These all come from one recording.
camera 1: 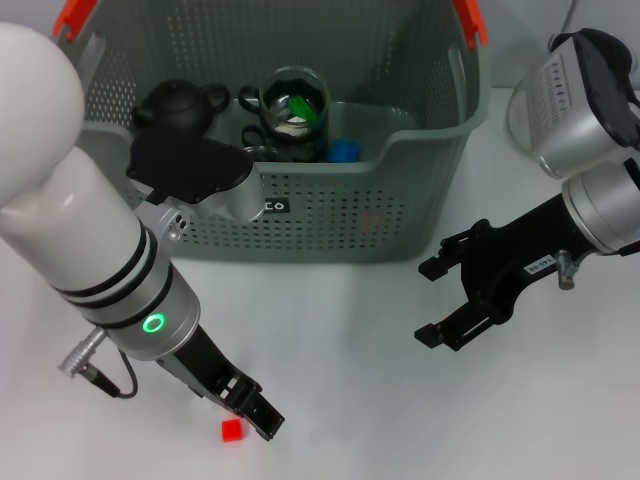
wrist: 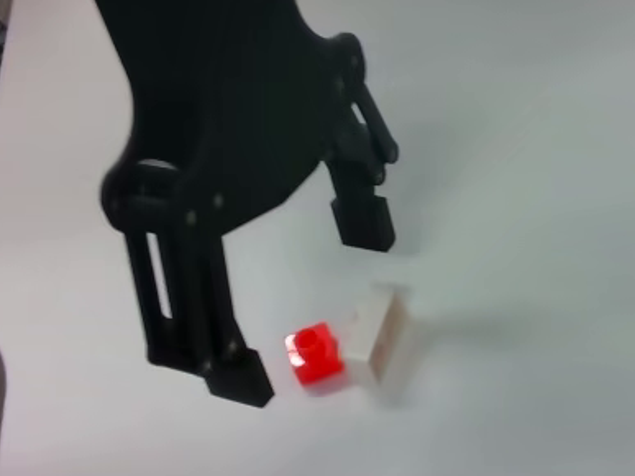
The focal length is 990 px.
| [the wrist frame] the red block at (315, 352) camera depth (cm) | 33 |
